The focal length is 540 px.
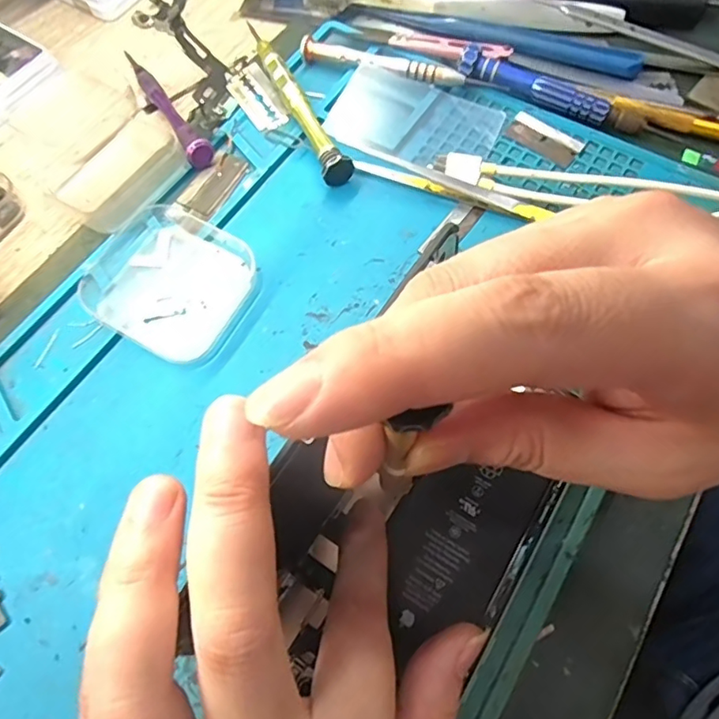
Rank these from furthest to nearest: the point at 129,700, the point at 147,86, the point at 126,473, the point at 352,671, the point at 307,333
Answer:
the point at 147,86
the point at 307,333
the point at 126,473
the point at 352,671
the point at 129,700

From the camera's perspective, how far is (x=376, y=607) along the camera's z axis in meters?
0.165

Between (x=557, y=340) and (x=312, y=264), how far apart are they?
0.605 feet

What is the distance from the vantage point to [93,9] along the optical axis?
34.3cm

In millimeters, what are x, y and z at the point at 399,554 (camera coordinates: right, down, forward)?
(14, 71, 197)

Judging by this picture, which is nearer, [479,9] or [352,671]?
[352,671]

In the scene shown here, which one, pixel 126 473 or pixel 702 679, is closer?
pixel 126 473

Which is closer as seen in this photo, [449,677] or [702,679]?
[449,677]

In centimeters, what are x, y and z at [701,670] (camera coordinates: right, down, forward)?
(23.8, 21.6, 37.8)

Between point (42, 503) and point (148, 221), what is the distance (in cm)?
13.6

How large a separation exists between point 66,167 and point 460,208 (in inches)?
8.28

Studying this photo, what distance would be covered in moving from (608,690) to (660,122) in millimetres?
264

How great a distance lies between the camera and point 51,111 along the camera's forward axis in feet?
1.021

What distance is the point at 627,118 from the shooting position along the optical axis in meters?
0.279

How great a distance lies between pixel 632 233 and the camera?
109mm

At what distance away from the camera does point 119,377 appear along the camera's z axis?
236 millimetres

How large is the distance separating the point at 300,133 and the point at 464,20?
0.399 ft

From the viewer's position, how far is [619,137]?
28.2 cm

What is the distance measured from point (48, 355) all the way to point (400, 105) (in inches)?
8.55

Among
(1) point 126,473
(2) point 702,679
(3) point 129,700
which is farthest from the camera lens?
(2) point 702,679

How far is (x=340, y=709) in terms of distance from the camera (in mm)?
140

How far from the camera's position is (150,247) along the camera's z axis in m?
0.255

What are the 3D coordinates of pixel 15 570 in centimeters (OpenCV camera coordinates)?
(-12.9, 7.9, 20.4)
